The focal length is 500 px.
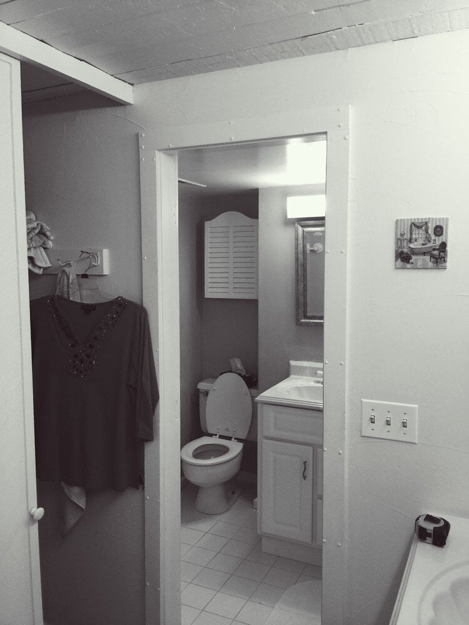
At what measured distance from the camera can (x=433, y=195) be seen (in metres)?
1.39

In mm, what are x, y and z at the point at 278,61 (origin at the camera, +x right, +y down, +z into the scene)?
(135, -769, 1521)

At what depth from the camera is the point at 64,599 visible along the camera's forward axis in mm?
2053

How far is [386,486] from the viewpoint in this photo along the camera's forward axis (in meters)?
1.50

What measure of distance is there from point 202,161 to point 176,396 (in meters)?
1.28

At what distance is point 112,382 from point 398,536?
1.07 meters

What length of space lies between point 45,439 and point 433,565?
53.9 inches

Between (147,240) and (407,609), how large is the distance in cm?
133

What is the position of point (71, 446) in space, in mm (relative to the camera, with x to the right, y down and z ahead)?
(-606, 499, 1850)

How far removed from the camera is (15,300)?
1421 millimetres

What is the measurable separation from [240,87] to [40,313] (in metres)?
1.08

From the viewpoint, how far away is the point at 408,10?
1208 millimetres

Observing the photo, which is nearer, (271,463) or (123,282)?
(123,282)

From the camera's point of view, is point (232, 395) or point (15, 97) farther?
point (232, 395)

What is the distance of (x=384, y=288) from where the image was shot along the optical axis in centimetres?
146

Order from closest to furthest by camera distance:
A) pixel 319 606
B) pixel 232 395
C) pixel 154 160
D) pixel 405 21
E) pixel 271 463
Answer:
1. pixel 405 21
2. pixel 154 160
3. pixel 319 606
4. pixel 271 463
5. pixel 232 395

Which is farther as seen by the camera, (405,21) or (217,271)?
(217,271)

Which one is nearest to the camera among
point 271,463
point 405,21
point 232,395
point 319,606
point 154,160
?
point 405,21

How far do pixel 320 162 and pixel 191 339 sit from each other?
1.76 m

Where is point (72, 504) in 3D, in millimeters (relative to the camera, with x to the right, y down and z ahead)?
(-627, 744, 1928)

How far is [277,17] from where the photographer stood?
49.0 inches

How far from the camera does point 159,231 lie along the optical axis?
1760mm

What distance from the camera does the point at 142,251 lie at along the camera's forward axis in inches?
70.2
